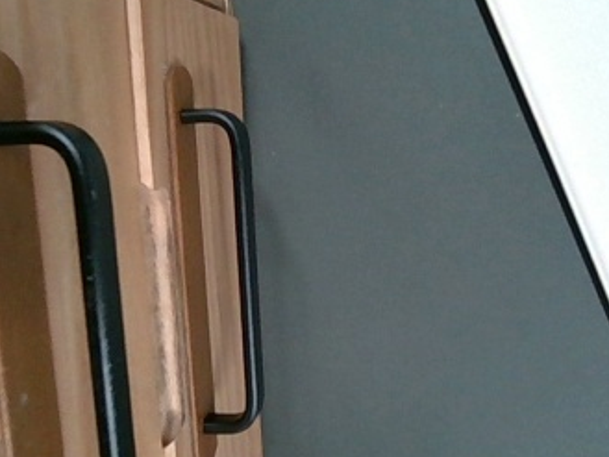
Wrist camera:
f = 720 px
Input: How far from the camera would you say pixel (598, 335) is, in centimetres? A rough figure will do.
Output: 46 cm
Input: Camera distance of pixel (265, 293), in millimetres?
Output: 499 mm
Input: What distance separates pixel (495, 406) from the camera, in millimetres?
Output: 480 mm
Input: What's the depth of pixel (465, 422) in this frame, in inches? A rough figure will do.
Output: 19 in
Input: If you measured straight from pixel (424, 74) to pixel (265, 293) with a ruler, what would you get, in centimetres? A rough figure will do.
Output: 18 cm
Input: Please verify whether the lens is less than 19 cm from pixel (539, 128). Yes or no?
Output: No
